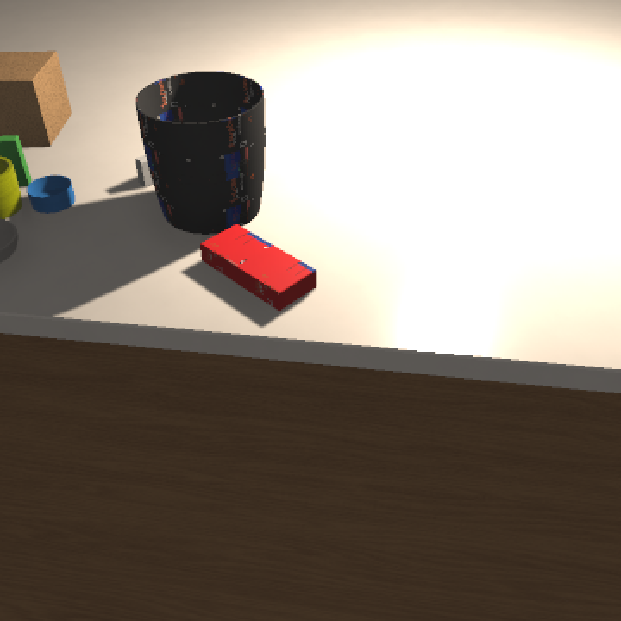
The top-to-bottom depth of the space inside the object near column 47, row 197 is 1.9 cm.
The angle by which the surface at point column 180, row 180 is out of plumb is 4 degrees.
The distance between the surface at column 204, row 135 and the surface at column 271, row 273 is 15.7 cm.
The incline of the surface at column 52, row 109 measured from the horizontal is 90 degrees.
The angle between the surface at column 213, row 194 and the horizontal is 85 degrees.
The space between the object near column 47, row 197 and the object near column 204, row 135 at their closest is 11.0 cm.
